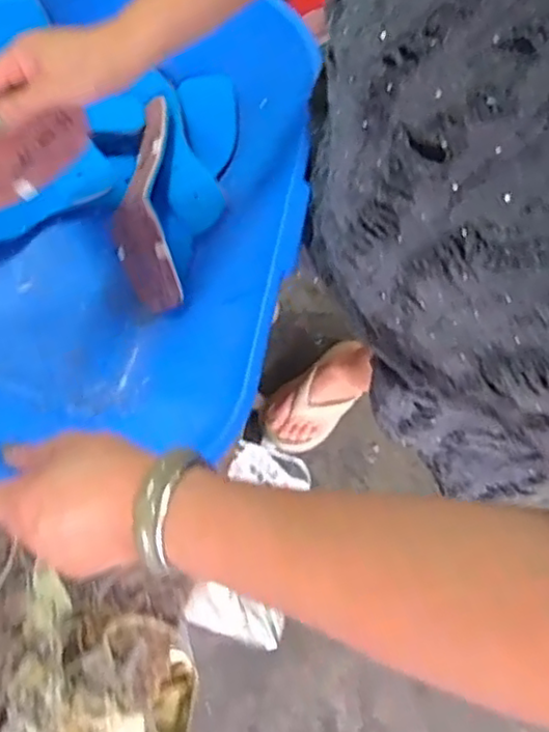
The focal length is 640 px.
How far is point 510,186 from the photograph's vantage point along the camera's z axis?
233 millimetres

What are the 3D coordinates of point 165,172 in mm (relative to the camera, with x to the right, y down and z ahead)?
(-111, -201, 619)

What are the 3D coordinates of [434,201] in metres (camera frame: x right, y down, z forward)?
(0.061, -0.069, 0.261)

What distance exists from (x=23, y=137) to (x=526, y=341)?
361 mm

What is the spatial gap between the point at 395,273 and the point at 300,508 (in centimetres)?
13.8

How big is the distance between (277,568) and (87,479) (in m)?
0.12

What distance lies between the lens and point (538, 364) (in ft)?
0.85

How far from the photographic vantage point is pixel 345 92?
0.26 m

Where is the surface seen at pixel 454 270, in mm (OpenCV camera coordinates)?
(70, -43, 275)

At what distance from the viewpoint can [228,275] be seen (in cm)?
59.0

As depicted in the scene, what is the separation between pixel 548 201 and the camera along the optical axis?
0.23 m

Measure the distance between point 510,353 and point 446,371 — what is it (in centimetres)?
7.9

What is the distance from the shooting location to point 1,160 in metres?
0.43

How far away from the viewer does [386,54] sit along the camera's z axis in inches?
8.78

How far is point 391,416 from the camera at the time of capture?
0.73 meters

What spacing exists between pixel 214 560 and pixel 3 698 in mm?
316

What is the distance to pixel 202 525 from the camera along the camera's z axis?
381mm

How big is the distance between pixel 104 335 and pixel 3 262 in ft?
0.43
